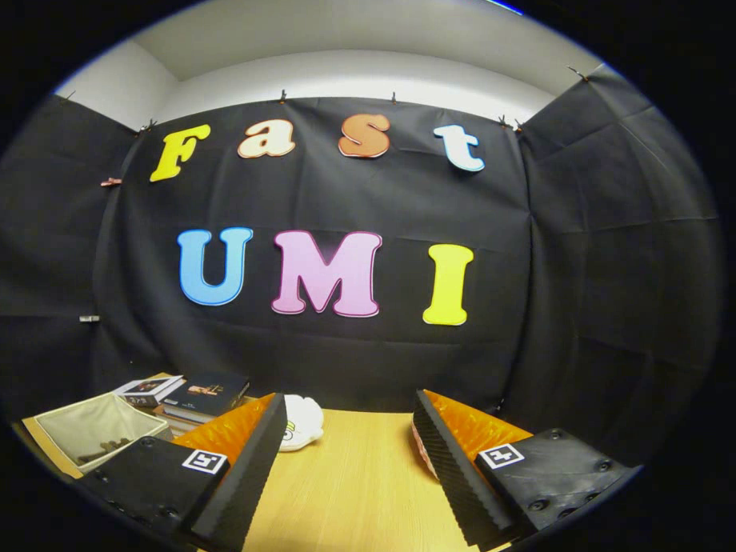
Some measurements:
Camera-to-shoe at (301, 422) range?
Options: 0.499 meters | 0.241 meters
0.499 meters
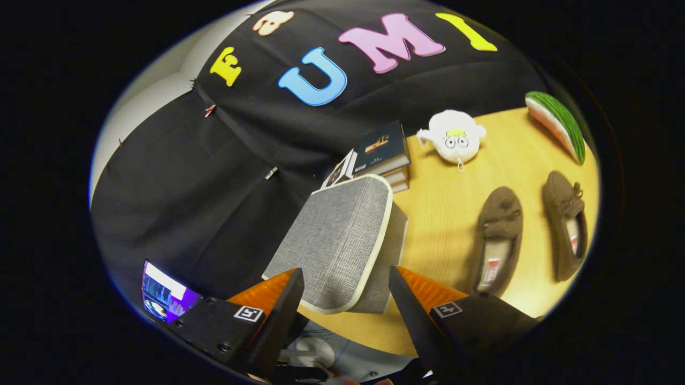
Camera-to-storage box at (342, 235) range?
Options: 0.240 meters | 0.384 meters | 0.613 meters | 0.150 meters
0.240 meters
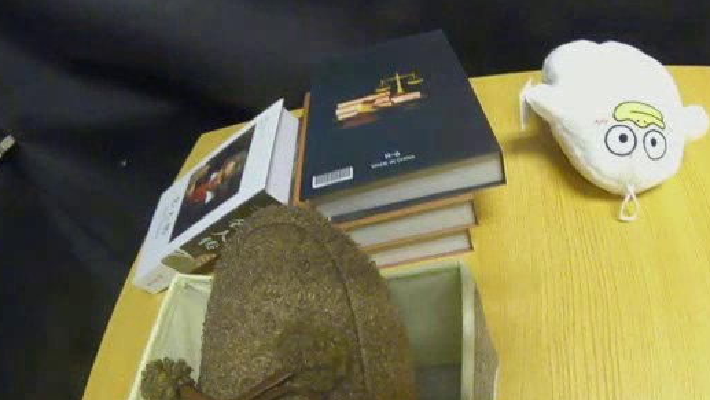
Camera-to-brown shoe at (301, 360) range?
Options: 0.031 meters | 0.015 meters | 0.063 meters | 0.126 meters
0.126 meters
